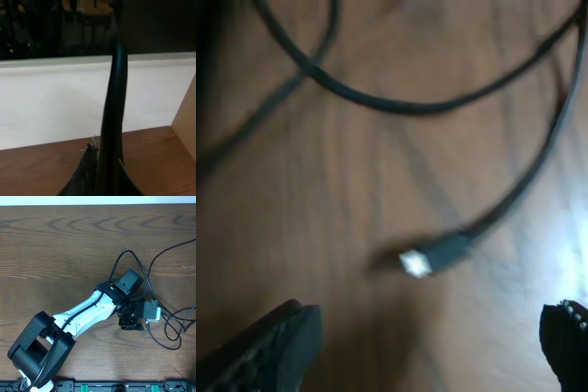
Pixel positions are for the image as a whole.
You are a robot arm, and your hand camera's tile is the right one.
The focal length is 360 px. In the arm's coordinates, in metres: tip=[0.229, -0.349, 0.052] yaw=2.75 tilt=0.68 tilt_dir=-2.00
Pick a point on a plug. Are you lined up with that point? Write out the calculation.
Plug: at (429, 259)
Spot straight below the gripper: (425, 304)
Error right in the picture ~ 0.002 m
Error up in the picture ~ 0.019 m
Picture right, in the arm's axes = (cos(yaw), sin(yaw)) = (cos(2.75), sin(2.75)) = (-0.924, 0.382)
Picture up, in the arm's axes = (-sin(yaw), cos(yaw)) = (-0.382, -0.924)
Move = error right * picture right + error up * picture up = 0.002 * (-0.924, 0.382) + 0.019 * (-0.382, -0.924) = (-0.009, -0.017) m
Target = tip + move = (0.229, -0.349) + (-0.009, -0.017) = (0.220, -0.366) m
Length of the move = sqrt((-0.009)**2 + (-0.017)**2) = 0.019 m
Lined up (within 0.02 m)? 0.019 < 0.02, so yes
